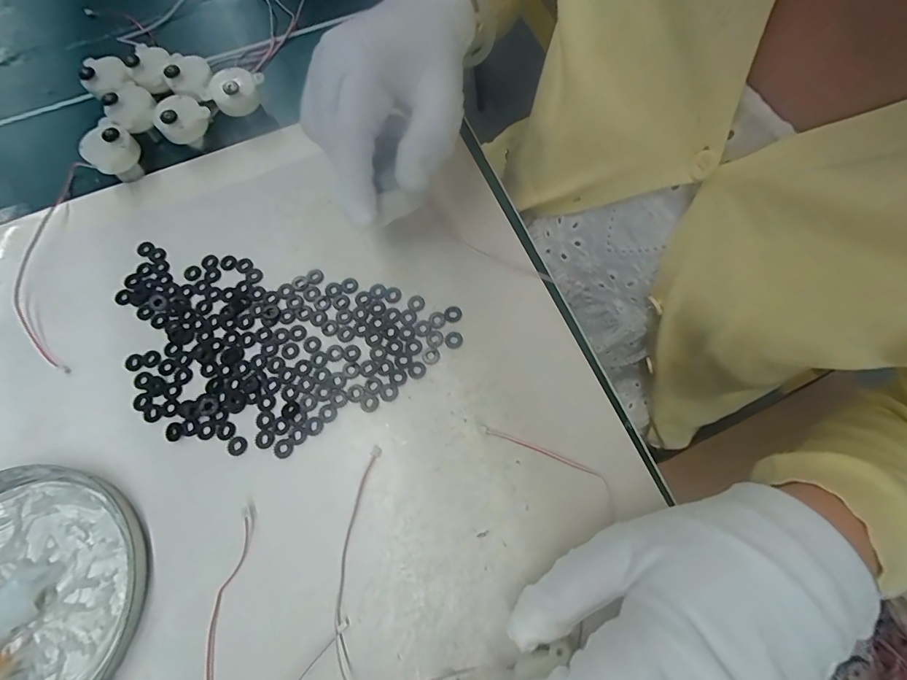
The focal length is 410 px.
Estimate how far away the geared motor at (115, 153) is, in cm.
28.3
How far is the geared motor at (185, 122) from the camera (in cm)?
29.1
